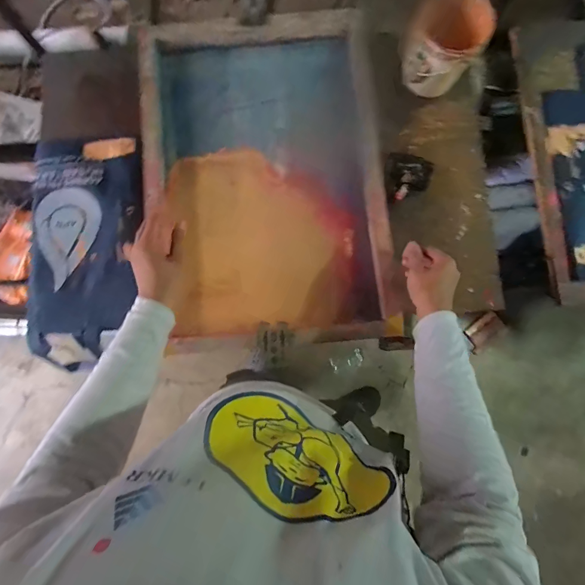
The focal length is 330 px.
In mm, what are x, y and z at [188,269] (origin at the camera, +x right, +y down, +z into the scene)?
(-198, -44, 629)

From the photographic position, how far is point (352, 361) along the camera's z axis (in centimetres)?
149.0

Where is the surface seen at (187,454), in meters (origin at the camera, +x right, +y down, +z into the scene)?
(-0.092, 0.142, 0.296)

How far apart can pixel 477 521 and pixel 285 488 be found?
7.40 inches

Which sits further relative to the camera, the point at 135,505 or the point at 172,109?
the point at 172,109

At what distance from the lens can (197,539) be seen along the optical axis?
0.702 ft

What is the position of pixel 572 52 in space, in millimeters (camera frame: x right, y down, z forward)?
(614, -526, 722)

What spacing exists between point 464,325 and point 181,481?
1547 millimetres

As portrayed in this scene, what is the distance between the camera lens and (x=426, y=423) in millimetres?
434

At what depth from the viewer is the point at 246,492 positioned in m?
0.273

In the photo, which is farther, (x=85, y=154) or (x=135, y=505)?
(x=85, y=154)

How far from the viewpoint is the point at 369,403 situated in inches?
54.72

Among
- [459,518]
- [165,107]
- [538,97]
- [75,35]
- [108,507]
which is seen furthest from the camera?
[75,35]

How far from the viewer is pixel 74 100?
68.8 cm

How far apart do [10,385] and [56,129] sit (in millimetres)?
1383

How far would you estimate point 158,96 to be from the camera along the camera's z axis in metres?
0.649

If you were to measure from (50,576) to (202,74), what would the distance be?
788 mm

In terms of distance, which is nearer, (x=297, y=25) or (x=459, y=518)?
(x=459, y=518)

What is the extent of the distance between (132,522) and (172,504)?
26mm

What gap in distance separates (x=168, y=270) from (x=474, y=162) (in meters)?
0.635

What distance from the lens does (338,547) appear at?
0.235m

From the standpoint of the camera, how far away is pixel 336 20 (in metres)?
0.689

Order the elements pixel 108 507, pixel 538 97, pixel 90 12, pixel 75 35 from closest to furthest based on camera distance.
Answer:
pixel 108 507 → pixel 538 97 → pixel 75 35 → pixel 90 12
